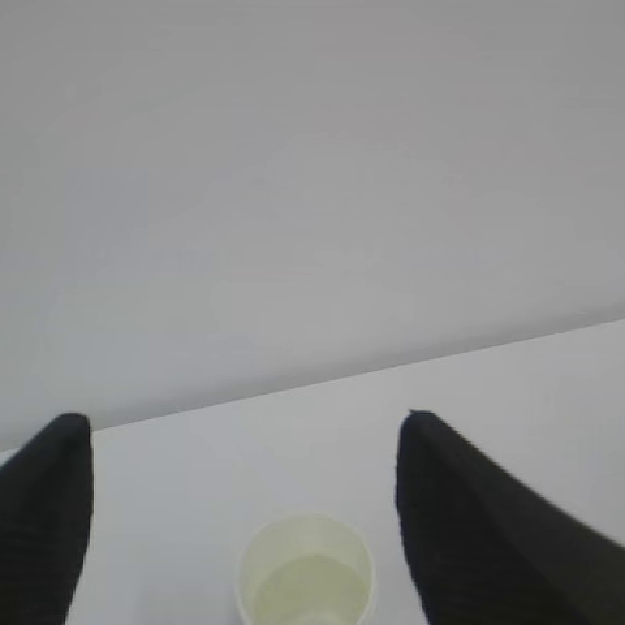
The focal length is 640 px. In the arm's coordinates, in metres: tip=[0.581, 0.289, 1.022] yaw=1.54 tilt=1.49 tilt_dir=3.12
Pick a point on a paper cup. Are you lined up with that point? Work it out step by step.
Paper cup: at (306, 572)
Spot straight below the gripper: below the picture
Gap right in the picture: about 0.007 m
Gap up in the picture: about 0.150 m
Picture right, in the arm's axes = (cos(yaw), sin(yaw)) = (cos(1.54), sin(1.54)) = (0.031, 1.000)
Picture up, in the arm's axes = (-sin(yaw), cos(yaw)) = (-1.000, 0.031)
Move = gap right * picture right + gap up * picture up = 0.007 * (0.031, 1.000) + 0.150 * (-1.000, 0.031) = (-0.150, 0.012) m
Goal = tip + move = (0.581, 0.289) + (-0.150, 0.012) = (0.431, 0.301) m
Distance to move = sqrt((-0.150)^2 + 0.012^2) = 0.150 m
Lined up (within 0.02 m)? 0.150 >= 0.02, so no
